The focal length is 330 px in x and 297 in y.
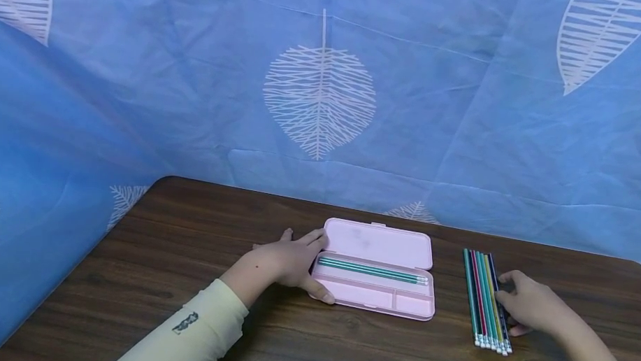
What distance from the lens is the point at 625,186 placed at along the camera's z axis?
1.613 feet

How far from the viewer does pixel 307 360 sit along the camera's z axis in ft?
1.533

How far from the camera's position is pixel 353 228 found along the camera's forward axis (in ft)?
2.095

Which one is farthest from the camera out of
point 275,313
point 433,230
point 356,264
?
point 433,230

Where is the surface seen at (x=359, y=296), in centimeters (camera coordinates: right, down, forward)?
(6.2, 20.2, 52.9)

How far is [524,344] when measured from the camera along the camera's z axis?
1.661 feet

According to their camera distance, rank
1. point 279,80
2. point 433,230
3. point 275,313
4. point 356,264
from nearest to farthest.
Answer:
point 279,80 → point 275,313 → point 356,264 → point 433,230

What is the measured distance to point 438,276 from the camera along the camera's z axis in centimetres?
58.7

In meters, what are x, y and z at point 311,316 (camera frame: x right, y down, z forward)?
(-0.014, 0.230, 0.515)

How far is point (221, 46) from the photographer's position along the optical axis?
0.425 m

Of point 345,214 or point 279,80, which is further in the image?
point 345,214

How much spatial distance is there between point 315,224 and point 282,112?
0.818 feet

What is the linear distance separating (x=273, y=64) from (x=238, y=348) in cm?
43.5

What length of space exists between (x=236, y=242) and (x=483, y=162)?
439 millimetres

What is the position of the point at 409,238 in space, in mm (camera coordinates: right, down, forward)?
(168, 121, 623)

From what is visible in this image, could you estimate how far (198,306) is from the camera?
15.38 inches

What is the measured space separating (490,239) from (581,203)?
18.9 centimetres

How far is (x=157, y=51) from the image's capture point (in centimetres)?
42.0

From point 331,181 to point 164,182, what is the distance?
1.165 feet

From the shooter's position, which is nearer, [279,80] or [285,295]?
[279,80]

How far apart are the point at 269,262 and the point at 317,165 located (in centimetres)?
23.0

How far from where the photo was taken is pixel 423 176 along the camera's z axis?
562 mm

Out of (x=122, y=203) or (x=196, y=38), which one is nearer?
(x=196, y=38)
